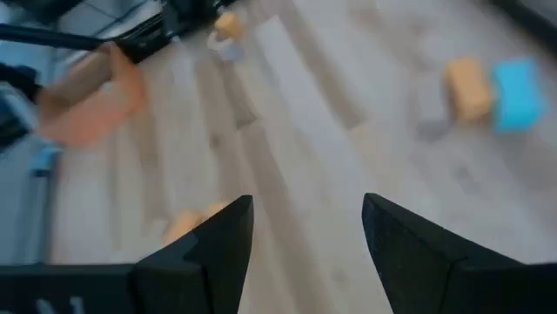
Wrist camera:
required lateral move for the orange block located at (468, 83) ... right
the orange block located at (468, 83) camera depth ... 0.286 m
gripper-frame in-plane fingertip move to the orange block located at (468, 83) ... 0.181 m to the right; 0.028 m up
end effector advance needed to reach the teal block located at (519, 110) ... 0.163 m
